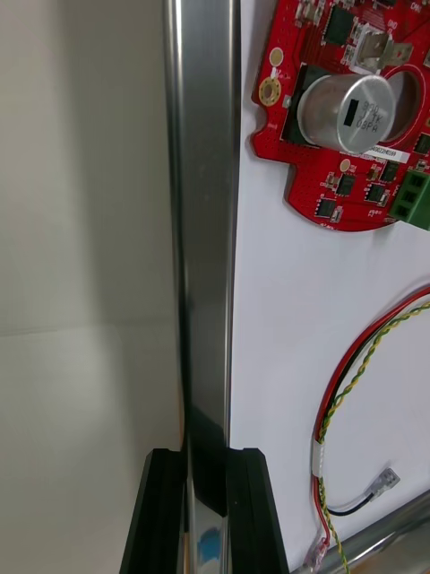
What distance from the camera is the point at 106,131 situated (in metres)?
0.093

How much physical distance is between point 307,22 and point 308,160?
0.038 m

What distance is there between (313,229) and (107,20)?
0.298 ft

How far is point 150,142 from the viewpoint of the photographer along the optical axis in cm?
9.9

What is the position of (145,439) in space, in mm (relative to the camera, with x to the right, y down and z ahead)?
(-25, 62, 143)

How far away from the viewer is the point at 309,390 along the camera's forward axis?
17.1 cm

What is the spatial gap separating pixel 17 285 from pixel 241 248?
0.234ft

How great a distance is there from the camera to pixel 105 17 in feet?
0.274

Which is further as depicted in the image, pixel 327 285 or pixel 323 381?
pixel 323 381

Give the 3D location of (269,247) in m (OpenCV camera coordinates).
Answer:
(0.022, -0.014, 0.128)

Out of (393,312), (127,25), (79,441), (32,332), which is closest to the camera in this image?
(127,25)

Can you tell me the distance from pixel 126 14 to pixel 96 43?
10 millimetres

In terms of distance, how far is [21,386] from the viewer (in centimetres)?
11.5

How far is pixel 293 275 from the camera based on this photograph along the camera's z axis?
0.138 meters

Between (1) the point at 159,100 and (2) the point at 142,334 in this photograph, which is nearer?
(1) the point at 159,100

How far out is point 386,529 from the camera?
272 millimetres

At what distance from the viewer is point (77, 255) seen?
10.4 cm

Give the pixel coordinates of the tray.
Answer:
[202,270]
